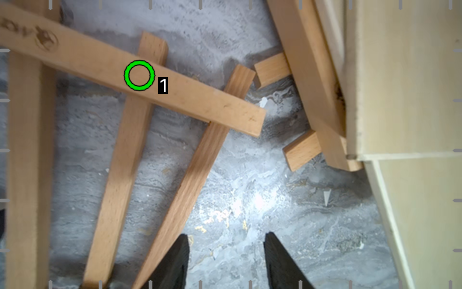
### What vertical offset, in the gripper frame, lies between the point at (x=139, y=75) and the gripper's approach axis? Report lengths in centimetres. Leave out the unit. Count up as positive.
8.1

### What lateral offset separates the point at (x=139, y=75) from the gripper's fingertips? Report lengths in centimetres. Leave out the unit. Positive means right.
-5.3

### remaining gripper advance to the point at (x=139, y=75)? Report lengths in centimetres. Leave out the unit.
4.4

